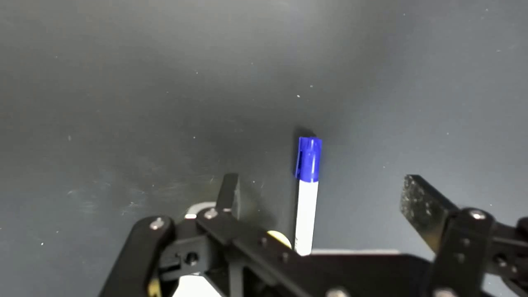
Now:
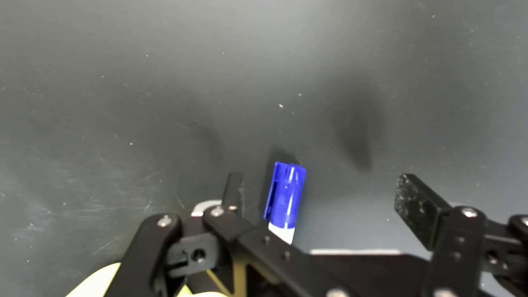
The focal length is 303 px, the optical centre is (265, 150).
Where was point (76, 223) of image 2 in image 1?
[162, 197]
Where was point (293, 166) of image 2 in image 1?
[312, 139]
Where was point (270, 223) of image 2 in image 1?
[301, 180]
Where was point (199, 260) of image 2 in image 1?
on the gripper
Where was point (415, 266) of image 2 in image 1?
on the gripper
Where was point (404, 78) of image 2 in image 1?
[388, 64]
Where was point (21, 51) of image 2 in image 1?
[105, 81]
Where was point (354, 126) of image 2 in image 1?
[353, 104]
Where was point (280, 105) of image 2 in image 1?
[298, 95]
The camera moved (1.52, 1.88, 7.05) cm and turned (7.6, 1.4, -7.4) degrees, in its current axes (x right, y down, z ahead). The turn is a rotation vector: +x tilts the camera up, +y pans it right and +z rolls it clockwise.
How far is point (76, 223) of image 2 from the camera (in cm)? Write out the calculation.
Same point in image 1: (162, 197)
Lens distortion: small
Without the rotation = (162, 197) rotated by (-7.6, -1.4, 7.4) degrees = (143, 225)
Disparity in x = 143 − 76 = 67 px
Pixels from centre = 143 − 265 = -122 px
Depth = (focal length × move right − pixels from centre × move ahead) / disparity = (303 × 1.52 − (-122) × 7.05) / 67 = (460.56 − (-860.1)) / 67 = 1320.66 / 67 = 19.7 cm
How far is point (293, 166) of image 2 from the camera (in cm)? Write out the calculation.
Same point in image 1: (312, 139)
Lens distortion: small
Without the rotation = (312, 139) rotated by (-7.6, -1.4, 7.4) degrees = (303, 185)
Disparity in y = 185 − 166 = 19 px
Pixels from centre = 185 − 150 = 35 px
Depth = (focal length × move down − pixels from centre × move ahead) / disparity = (303 × 1.88 − 35 × 7.05) / 19 = (569.64 − 246.75) / 19 = 322.89 / 19 = 17.0 cm
